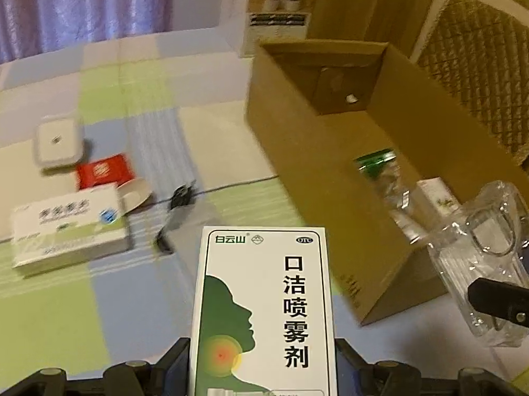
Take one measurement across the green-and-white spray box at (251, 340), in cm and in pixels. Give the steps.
True size ≈ 5.3 cm
Endpoints: (191, 340), (334, 340)
Size in pixels = 334 - 191 = 143 px
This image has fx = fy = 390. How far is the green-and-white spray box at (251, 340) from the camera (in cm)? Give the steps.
Depth = focal length × true size / size in pixels = 390 × 5.3 / 143 = 14.5 cm
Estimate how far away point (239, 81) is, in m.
0.598
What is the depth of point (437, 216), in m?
0.448
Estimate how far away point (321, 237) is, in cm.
16.8
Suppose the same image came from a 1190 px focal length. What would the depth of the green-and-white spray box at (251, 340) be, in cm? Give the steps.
Depth = focal length × true size / size in pixels = 1190 × 5.3 / 143 = 44.1 cm
